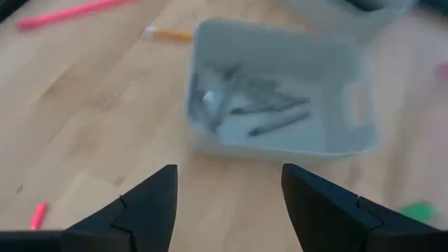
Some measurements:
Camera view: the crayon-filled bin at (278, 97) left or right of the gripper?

right

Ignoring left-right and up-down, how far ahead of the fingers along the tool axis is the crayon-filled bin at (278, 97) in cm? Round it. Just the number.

25

